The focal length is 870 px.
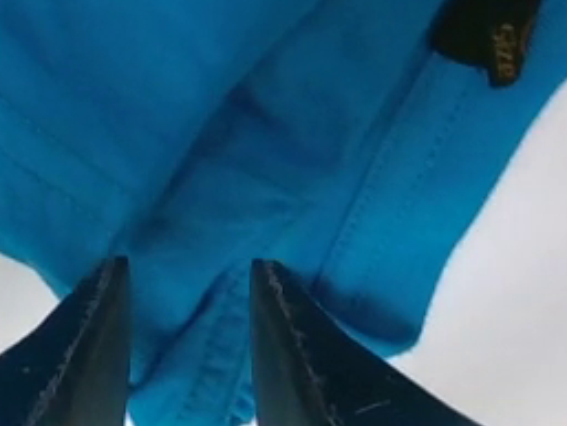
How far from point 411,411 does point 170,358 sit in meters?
0.095

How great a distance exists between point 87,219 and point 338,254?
4.8 centimetres

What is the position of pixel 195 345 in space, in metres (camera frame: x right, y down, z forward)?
(-0.018, 0.027, 0.172)

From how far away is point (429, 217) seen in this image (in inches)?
6.37

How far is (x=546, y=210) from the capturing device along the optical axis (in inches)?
6.59

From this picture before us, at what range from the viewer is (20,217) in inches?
6.12

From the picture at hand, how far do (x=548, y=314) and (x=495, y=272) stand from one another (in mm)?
16

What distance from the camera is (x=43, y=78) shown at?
0.143m

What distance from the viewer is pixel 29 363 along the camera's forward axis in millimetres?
96

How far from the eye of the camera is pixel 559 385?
0.193 meters

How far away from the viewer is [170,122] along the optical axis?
0.145 meters

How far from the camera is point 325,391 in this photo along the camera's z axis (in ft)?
0.291

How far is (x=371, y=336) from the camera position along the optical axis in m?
0.176

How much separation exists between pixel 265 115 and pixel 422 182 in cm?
3.2

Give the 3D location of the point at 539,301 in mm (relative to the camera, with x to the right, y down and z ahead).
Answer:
(51, 18, 180)

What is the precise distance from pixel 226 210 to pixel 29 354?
0.058 metres

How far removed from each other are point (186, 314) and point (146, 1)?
0.209 feet

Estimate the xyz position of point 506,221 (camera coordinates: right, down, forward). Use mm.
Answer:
(42, 2, 169)
